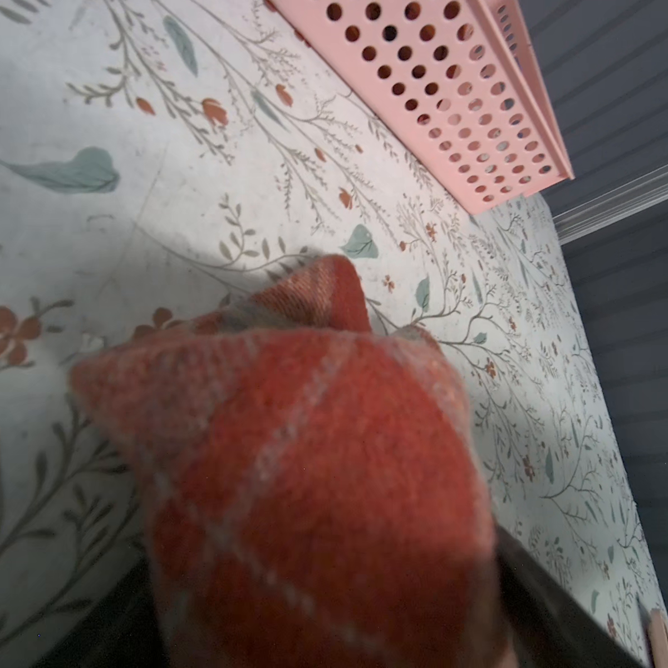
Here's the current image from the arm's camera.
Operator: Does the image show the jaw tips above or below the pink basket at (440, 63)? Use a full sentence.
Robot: The jaw tips appear below the pink basket at (440, 63) in the image.
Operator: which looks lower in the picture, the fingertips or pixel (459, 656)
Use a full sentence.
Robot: Pixel (459, 656) is lower in the picture.
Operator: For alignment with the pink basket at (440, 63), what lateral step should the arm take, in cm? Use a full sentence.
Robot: Lining my fingers up with the pink basket at (440, 63) takes a sideways move of 6.7 centimetres right.
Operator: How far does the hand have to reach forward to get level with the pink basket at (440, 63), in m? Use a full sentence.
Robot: Moving straight along its axis, the tool tip reaches the level of the pink basket at (440, 63) after 0.206 metres.
